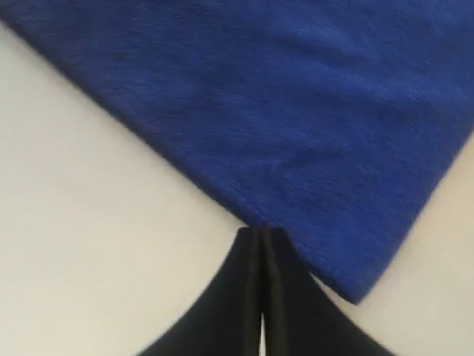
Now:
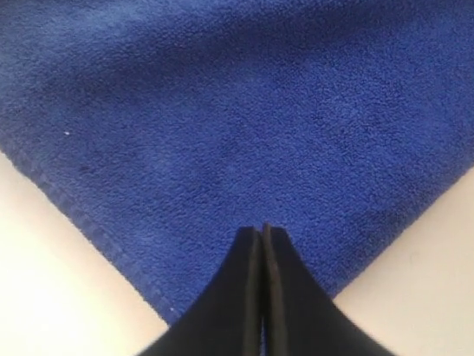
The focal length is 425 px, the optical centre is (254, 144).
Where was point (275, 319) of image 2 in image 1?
on the gripper
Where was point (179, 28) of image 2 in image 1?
out of view
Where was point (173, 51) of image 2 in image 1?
out of view
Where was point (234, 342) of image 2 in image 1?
on the gripper
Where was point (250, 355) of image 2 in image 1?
on the gripper
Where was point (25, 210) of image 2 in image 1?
out of view
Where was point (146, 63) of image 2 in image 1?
out of view
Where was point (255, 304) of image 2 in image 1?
on the gripper
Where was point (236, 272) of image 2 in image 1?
on the gripper
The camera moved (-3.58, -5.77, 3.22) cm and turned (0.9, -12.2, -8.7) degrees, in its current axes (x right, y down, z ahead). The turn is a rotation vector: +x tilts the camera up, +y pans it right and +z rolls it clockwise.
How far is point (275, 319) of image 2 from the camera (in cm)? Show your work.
In image 1: it moves with the camera, so can't triangulate
Depth by eye ≈ 7.5 cm
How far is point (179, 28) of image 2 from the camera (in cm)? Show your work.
In image 1: out of view, so can't triangulate
Depth by eye ≈ 16.1 cm
